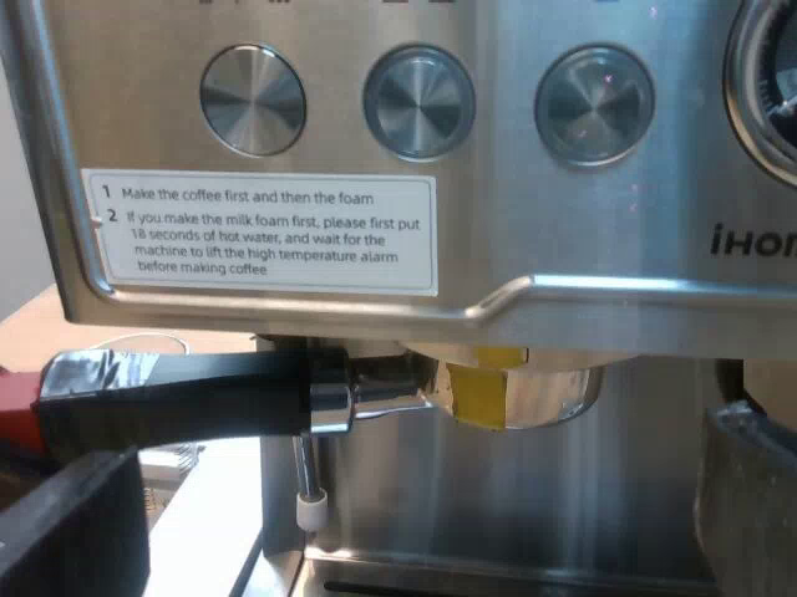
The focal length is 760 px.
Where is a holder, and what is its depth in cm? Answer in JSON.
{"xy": [536, 386], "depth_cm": 20.7}
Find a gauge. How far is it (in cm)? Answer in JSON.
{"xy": [775, 75], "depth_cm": 12.7}
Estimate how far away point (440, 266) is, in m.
0.15
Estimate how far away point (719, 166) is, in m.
0.14
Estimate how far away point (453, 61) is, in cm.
13.4
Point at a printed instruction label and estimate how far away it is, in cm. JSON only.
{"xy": [262, 233], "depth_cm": 15.4}
